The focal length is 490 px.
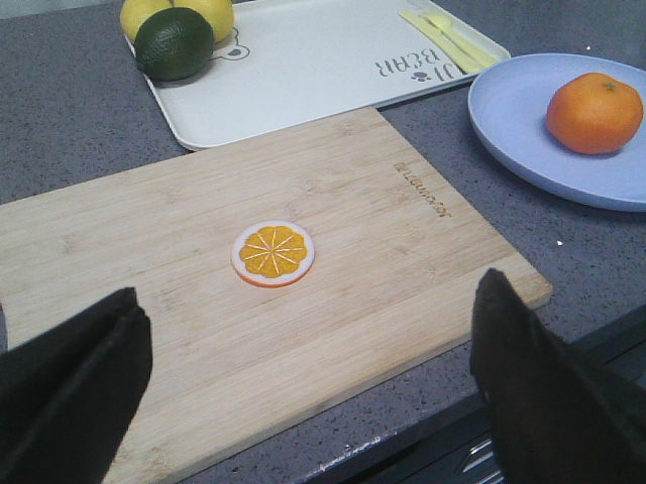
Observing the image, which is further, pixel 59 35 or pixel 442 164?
pixel 59 35

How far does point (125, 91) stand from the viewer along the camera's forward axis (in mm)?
508

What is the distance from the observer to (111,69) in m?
0.538

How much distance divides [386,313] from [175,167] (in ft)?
0.689

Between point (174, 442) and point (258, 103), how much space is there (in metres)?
0.331

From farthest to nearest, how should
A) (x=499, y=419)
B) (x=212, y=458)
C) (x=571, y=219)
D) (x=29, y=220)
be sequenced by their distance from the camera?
(x=571, y=219) → (x=29, y=220) → (x=212, y=458) → (x=499, y=419)

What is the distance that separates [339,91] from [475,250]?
0.797ft

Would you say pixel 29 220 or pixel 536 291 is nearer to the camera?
pixel 536 291

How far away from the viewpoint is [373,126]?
1.478 ft

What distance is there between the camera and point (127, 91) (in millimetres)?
508

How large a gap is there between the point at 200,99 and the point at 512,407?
0.465 m

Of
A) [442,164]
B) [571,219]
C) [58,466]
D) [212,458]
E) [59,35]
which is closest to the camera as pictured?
[58,466]

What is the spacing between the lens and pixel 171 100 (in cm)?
49.6

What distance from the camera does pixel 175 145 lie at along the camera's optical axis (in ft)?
1.465

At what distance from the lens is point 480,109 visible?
47.2 centimetres

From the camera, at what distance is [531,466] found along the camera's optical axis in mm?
83

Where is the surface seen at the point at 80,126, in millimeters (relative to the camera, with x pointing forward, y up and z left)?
(465, 87, 227)

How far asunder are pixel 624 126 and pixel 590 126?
26mm

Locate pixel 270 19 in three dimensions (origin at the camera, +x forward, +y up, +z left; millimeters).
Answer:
(626, 252, 68)

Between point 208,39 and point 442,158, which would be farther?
point 208,39

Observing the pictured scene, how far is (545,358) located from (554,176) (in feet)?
1.241

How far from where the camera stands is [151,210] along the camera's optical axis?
14.58 inches

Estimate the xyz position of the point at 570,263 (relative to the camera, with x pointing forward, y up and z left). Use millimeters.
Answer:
(358, -32, -177)
